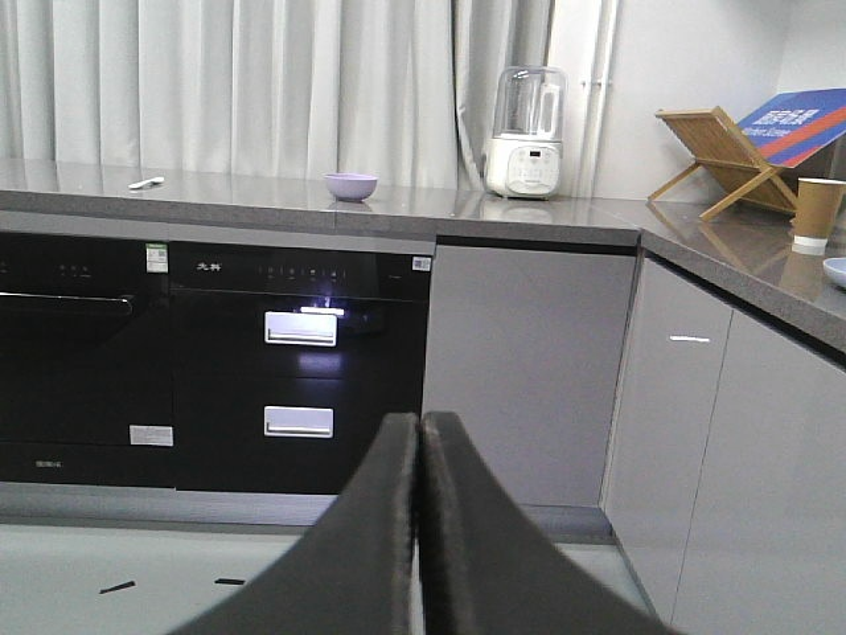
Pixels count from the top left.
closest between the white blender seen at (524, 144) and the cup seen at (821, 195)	The cup.
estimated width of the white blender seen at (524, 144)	0.6 ft.
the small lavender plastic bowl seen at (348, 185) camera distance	5.1 ft.
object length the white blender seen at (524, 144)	1.1 ft.
